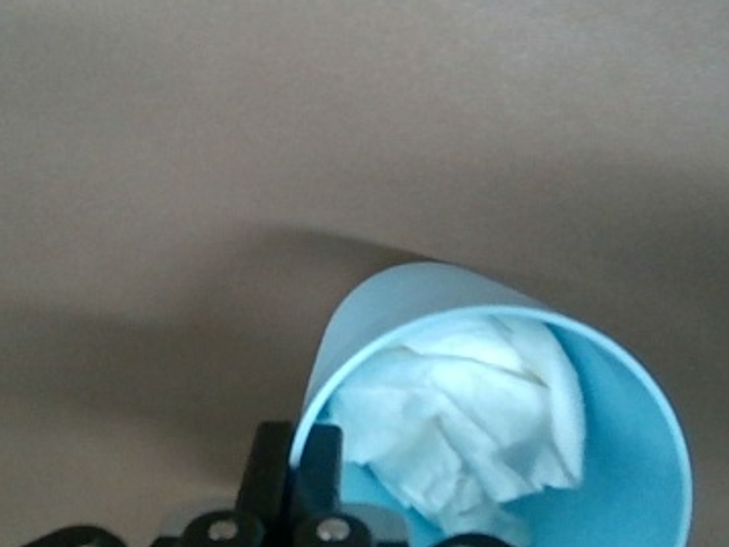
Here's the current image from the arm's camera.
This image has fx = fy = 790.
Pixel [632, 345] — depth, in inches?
~9.0 in
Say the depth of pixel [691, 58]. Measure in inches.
~8.1 in
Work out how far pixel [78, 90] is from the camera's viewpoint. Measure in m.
~0.187 m
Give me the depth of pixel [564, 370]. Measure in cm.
~19.2 cm
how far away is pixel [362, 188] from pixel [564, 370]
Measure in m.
~0.067 m
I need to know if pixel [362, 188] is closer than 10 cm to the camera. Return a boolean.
false
